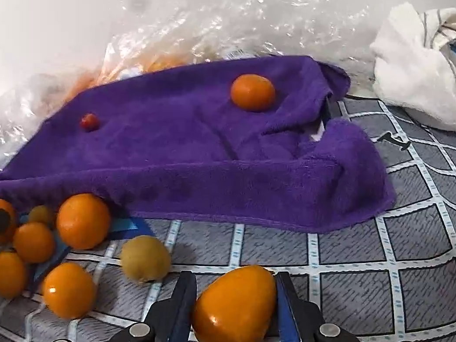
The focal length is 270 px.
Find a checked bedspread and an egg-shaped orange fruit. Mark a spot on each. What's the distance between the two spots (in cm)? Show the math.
Checked bedspread: at (426, 263), depth: about 11.6 cm
Egg-shaped orange fruit: at (234, 311), depth: about 9.7 cm
Difference across the image: about 10.3 cm
Depth difference = 11.6 - 9.7 = 1.9 cm
Distance = sqrt(difference across the image^2 + depth difference^2) = sqrt(10.3^2 + 1.9^2) = 10.5 cm
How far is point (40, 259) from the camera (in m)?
0.159
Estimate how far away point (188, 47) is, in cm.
36.4
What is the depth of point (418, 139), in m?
0.186
